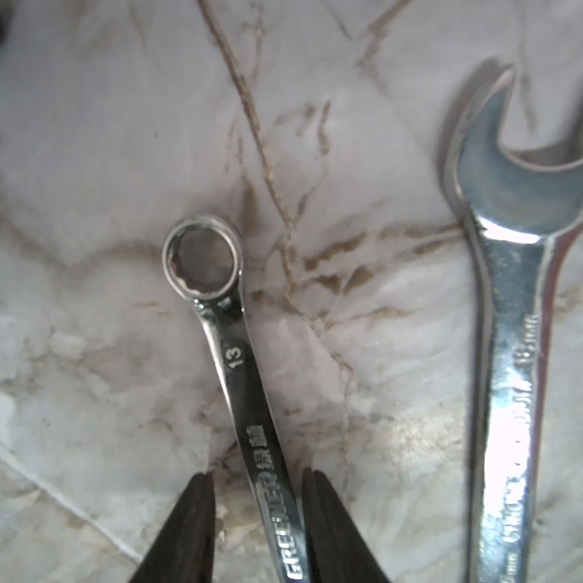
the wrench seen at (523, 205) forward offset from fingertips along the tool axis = 14 mm
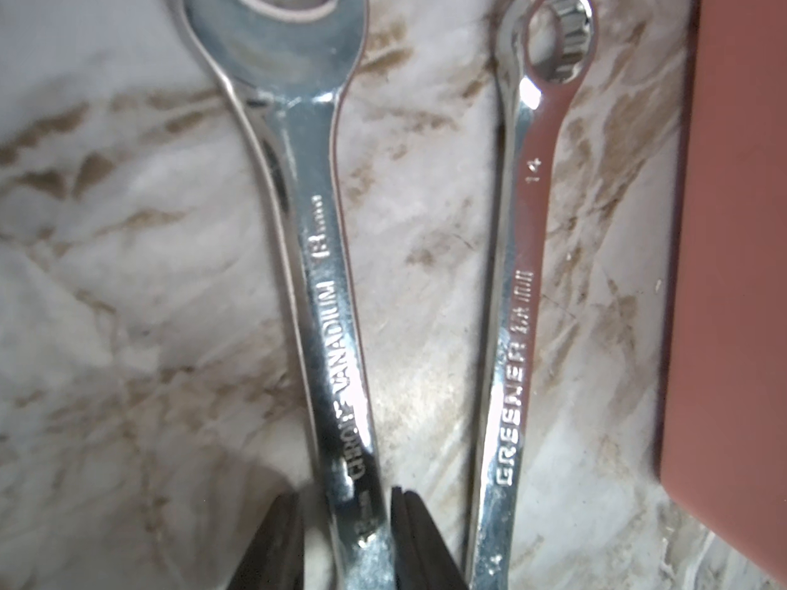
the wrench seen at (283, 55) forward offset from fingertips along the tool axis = 26 mm
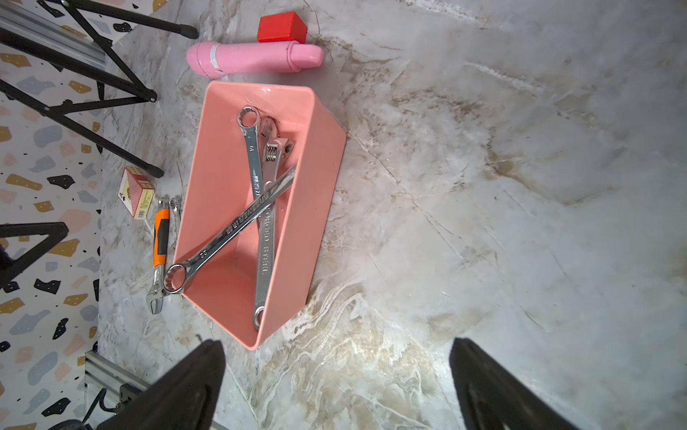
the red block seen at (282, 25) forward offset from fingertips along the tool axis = 296 mm
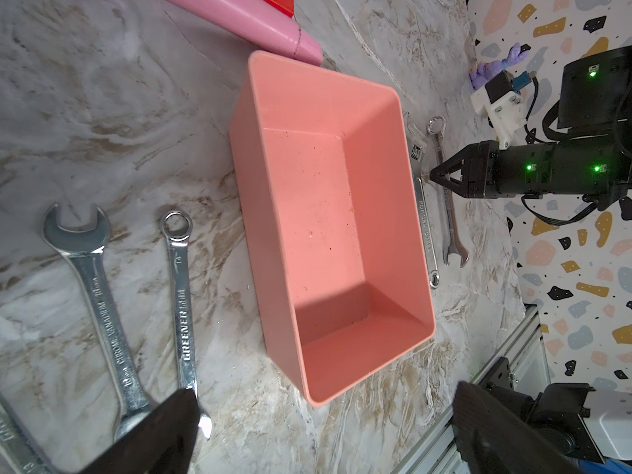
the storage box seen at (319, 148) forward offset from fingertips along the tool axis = 254 mm
